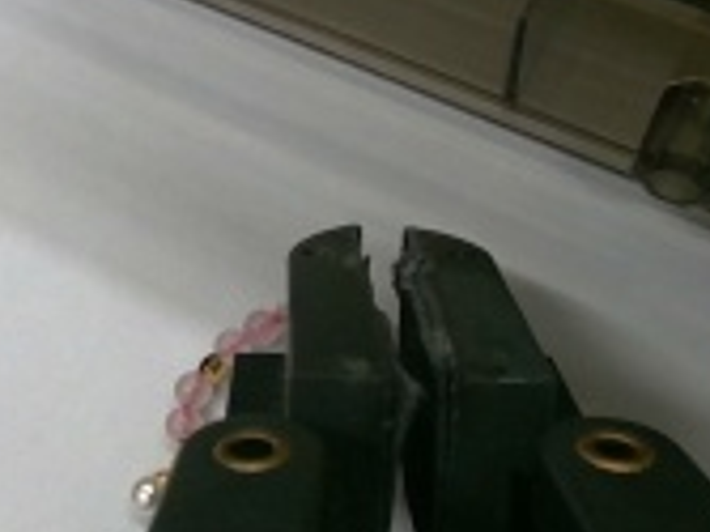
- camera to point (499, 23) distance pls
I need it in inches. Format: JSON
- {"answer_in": 4.4}
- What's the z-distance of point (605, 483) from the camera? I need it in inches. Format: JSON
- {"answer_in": 2.6}
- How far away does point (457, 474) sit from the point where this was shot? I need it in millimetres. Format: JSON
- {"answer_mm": 73}
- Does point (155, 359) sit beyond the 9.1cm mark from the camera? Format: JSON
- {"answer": true}
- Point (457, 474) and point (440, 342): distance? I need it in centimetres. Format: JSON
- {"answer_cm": 1.1}
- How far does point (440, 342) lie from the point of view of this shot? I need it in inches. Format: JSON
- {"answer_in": 3.1}
